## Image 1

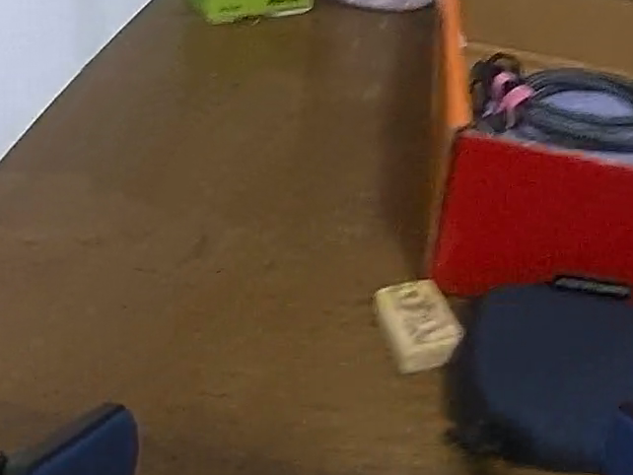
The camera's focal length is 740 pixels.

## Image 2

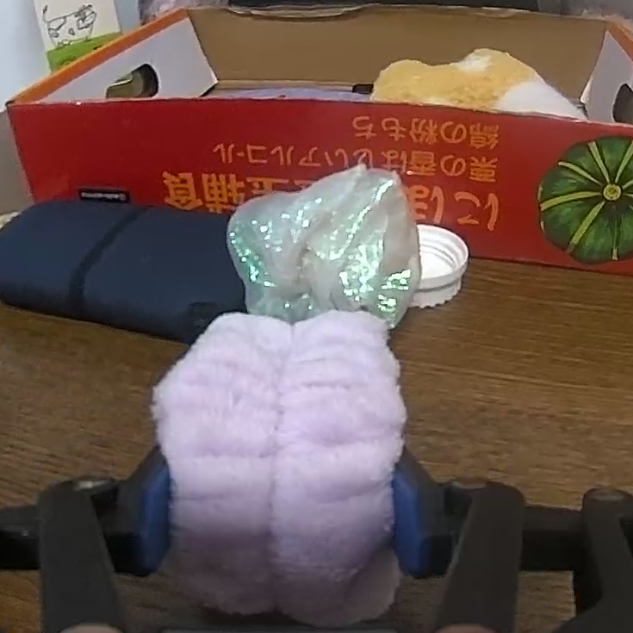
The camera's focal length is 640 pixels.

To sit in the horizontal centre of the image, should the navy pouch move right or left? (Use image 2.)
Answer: Right
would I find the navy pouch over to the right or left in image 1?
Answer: Right
